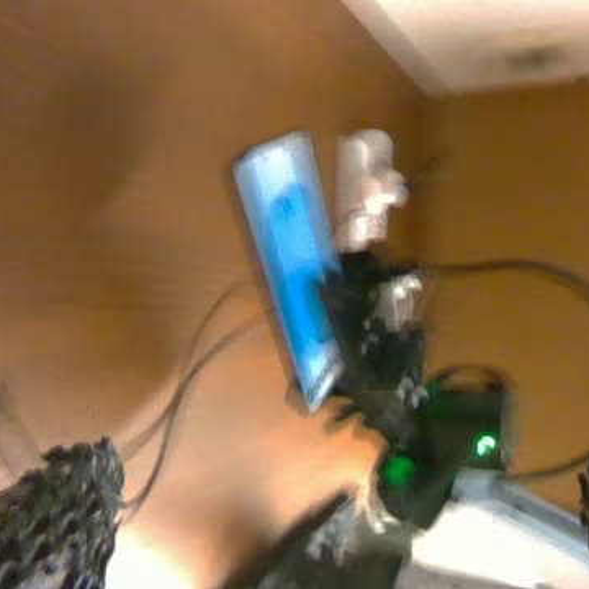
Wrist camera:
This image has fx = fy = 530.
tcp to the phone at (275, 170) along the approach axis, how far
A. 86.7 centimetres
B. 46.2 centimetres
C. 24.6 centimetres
C

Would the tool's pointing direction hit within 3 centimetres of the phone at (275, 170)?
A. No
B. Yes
A

